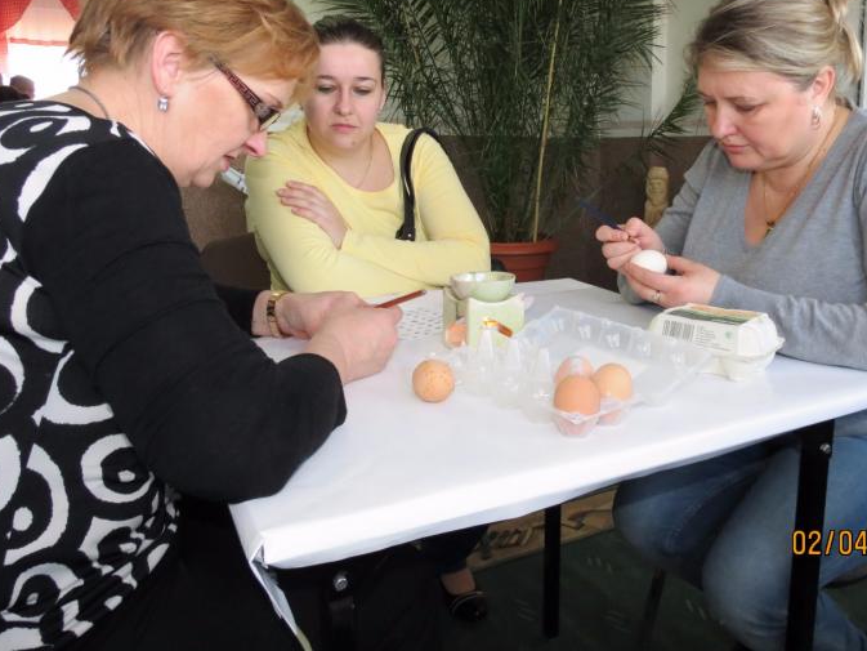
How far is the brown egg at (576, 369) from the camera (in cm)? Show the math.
Edge pixels: (554, 378), (593, 368)
True size ≈ 5.2 cm
Size in the image = √((593 - 554)² + (378 - 368)²) = 40 px
Focal length ≈ 740 px
Distance = focal length × true size / size in the image = 740 × 5.2 / 40 = 96.2 cm
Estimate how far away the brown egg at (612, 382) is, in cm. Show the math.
Edge pixels: (593, 380), (632, 380)
True size ≈ 4.8 cm
Size in the image = 632 - 593 = 39 px
Distance = focal length × true size / size in the image = 740 × 4.8 / 39 = 91.1 cm
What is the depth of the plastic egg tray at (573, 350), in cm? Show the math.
Edge pixels: (444, 355), (704, 364)
True size ≈ 35.3 cm
Size in the image = √((704 - 444)² + (364 - 355)²) = 260 px
Distance = focal length × true size / size in the image = 740 × 35.3 / 260 = 100.5 cm
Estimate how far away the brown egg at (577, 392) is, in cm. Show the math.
Edge pixels: (553, 394), (600, 395)
True size ≈ 5.4 cm
Size in the image = √((600 - 553)² + (395 - 394)²) = 47 px
Distance = focal length × true size / size in the image = 740 × 5.4 / 47 = 85.0 cm
